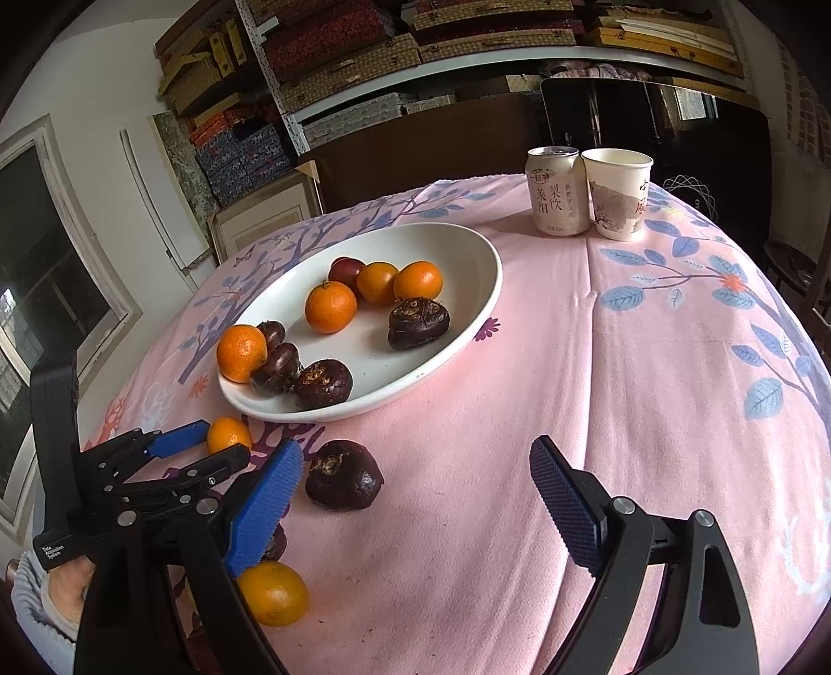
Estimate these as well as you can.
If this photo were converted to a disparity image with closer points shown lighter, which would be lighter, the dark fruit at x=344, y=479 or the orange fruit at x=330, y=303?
the dark fruit

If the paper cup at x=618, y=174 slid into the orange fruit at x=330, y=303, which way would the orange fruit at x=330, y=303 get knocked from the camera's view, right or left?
left

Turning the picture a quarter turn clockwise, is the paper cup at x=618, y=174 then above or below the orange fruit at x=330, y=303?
below

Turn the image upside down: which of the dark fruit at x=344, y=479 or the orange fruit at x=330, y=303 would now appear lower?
the orange fruit

